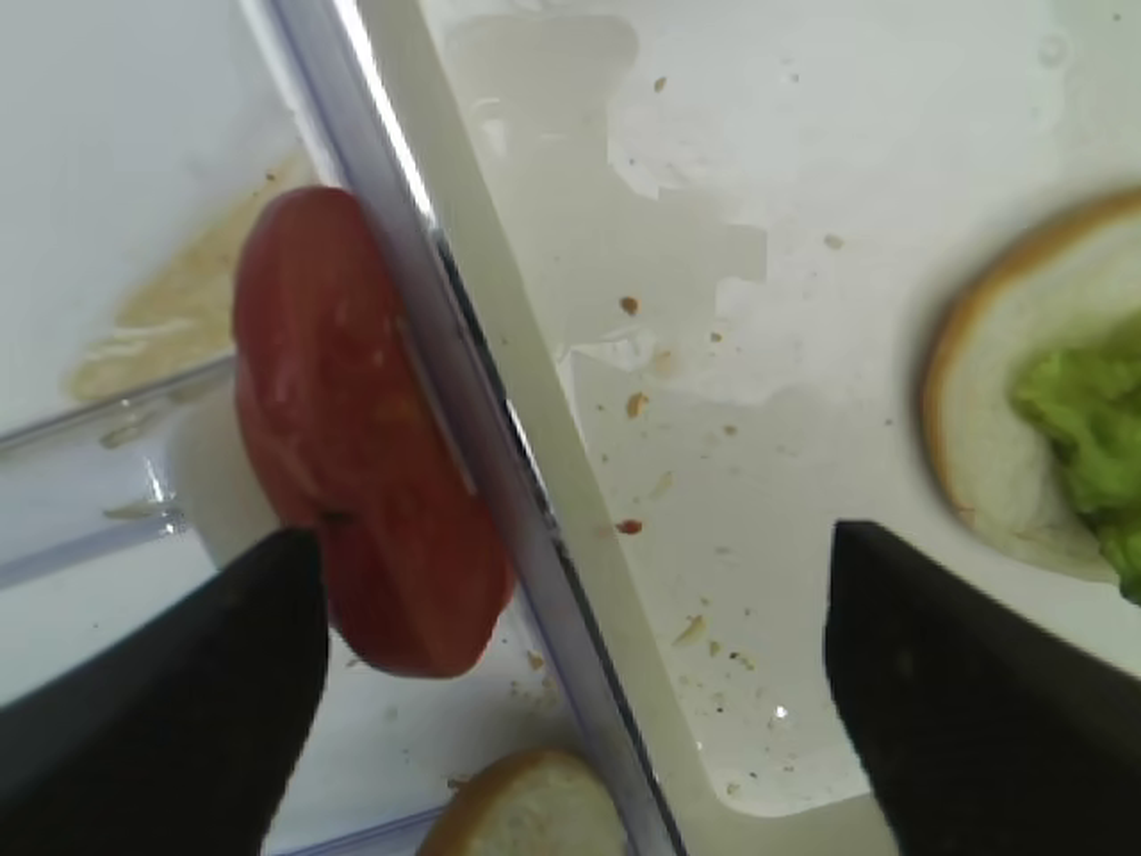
[request] Which way, left or right, should the tray seen at (714, 357) be dragged across the image to reach the upright tomato slices?
[reply] left
[request] Estimate the width of the upright tomato slices: is it below 2 cm? Yes or no?
[reply] no
